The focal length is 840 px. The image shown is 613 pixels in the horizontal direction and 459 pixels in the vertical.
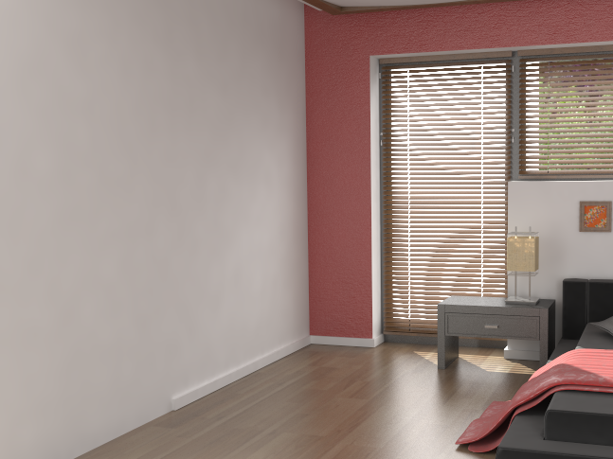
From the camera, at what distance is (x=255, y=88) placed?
17.8 feet

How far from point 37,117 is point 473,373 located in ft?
9.97

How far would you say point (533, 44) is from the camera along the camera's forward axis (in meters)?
5.53

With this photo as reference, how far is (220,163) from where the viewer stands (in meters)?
5.03

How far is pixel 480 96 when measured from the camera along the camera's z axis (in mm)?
5923

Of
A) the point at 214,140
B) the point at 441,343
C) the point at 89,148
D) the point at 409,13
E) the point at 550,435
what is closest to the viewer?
the point at 550,435

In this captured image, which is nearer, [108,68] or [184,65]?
[108,68]

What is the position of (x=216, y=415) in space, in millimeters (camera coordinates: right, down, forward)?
(-471, 980, 4431)

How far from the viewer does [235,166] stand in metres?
5.20

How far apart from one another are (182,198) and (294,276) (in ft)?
5.22

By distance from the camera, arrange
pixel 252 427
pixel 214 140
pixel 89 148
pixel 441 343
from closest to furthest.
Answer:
pixel 89 148, pixel 252 427, pixel 214 140, pixel 441 343

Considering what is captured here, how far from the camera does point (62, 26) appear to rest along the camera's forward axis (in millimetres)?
3732

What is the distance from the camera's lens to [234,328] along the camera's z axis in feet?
17.1

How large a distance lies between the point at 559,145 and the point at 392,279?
5.05ft

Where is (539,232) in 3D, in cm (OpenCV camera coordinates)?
(154, 2, 549)

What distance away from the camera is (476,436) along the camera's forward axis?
3.78 m

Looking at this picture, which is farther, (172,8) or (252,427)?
(172,8)

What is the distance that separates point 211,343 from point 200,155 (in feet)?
3.58

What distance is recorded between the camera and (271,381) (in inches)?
202

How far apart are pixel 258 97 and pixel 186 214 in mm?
1163

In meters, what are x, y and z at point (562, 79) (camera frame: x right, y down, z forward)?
(1.74, -1.03, 5.64)

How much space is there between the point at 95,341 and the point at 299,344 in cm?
235
